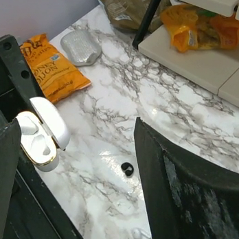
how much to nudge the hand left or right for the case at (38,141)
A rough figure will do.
3cm to the left
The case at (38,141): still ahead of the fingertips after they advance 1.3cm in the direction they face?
yes
